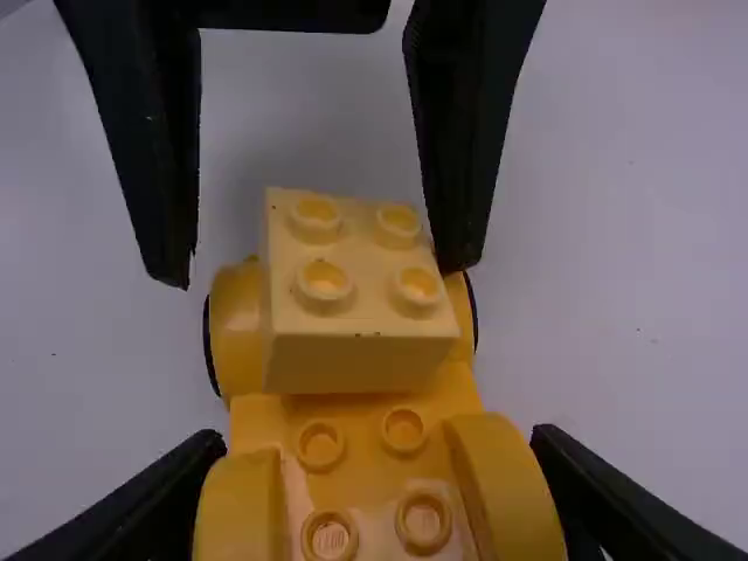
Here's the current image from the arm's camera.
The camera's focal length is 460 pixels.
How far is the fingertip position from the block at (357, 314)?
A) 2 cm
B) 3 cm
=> B
